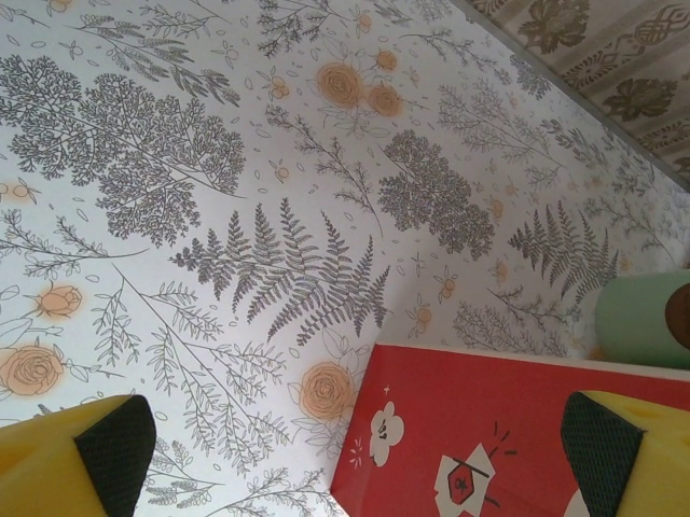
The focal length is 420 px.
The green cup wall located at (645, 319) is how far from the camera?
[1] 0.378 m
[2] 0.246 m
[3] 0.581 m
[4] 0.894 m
[1]
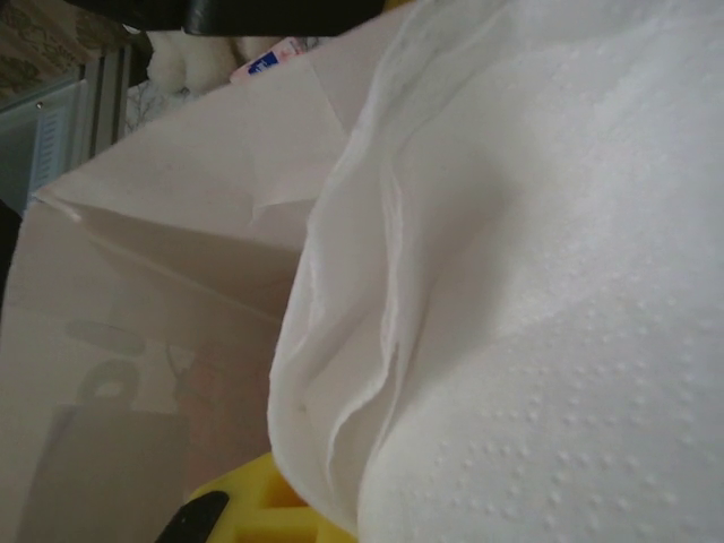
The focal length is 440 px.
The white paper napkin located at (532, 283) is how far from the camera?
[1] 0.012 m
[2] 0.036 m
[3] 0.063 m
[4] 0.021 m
[3]
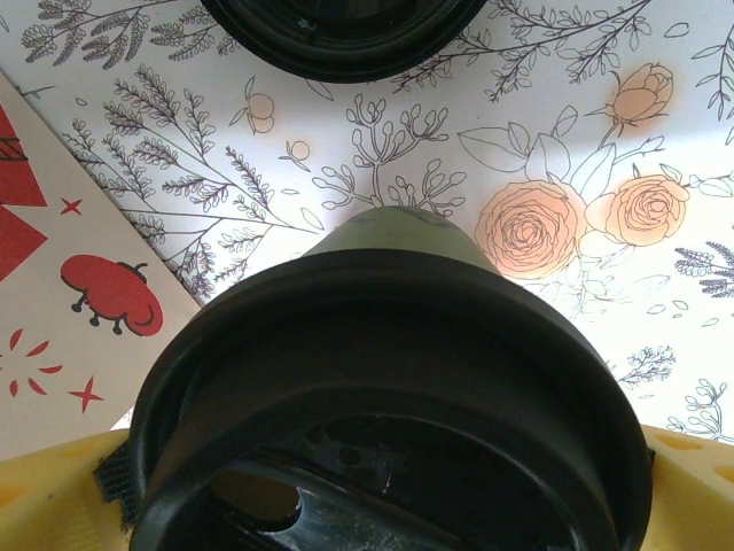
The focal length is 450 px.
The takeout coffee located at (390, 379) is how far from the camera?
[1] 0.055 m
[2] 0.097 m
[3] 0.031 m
[1]
